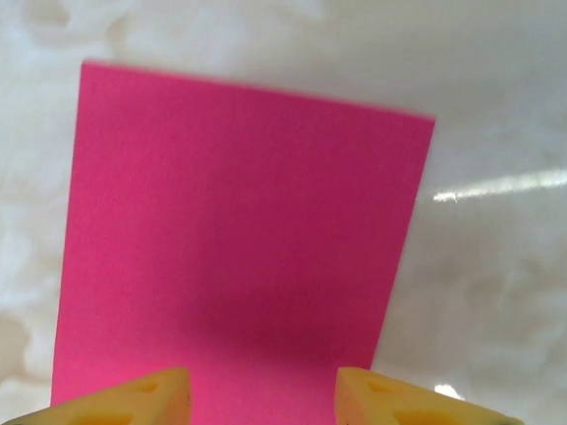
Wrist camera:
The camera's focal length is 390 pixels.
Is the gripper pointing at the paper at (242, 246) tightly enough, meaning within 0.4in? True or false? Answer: false
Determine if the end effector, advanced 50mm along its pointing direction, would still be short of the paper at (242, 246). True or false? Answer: false
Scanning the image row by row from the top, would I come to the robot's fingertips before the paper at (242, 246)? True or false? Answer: false
